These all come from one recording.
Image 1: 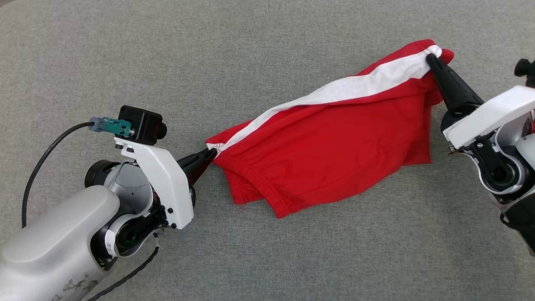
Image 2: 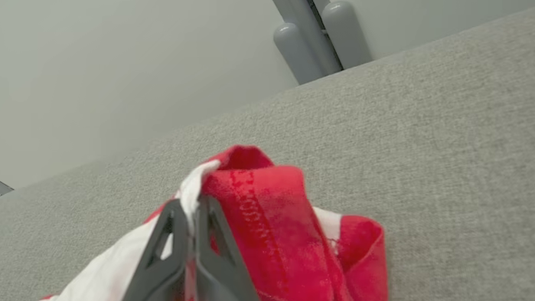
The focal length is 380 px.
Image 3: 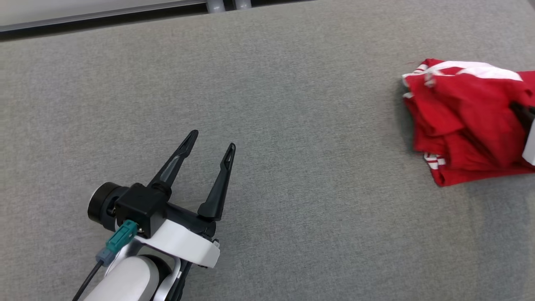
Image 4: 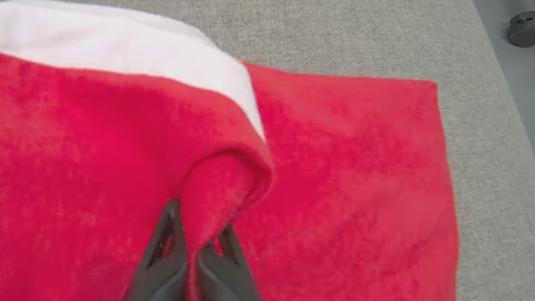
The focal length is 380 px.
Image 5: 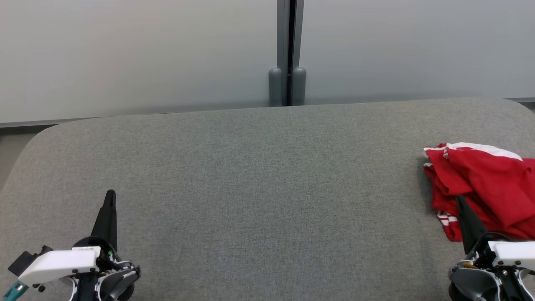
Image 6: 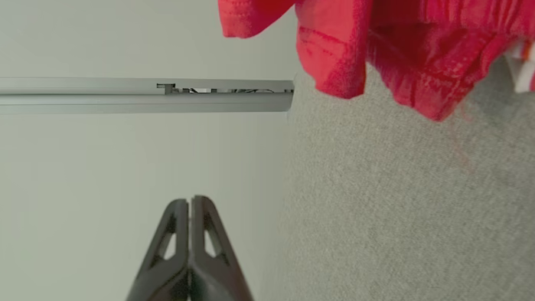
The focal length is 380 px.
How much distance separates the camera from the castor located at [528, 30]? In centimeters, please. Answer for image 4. Looks like 74.0 centimetres.
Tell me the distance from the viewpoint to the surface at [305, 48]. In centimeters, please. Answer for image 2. Its depth is about 57.0 centimetres.
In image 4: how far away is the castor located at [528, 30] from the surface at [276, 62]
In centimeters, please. roughly 71.6 centimetres
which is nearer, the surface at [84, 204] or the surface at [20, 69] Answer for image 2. That's the surface at [84, 204].
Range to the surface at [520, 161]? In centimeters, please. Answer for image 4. The depth is 19.8 centimetres.
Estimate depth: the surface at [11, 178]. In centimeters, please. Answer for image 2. Roughly 94.2 centimetres.
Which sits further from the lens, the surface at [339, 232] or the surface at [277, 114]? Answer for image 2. The surface at [277, 114], it's more distant.
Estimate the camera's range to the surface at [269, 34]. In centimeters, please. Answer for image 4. Maybe 19.4 centimetres.
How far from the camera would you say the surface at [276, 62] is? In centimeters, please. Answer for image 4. 18.8 centimetres.
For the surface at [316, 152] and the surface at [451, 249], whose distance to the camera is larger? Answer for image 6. Probably the surface at [316, 152].
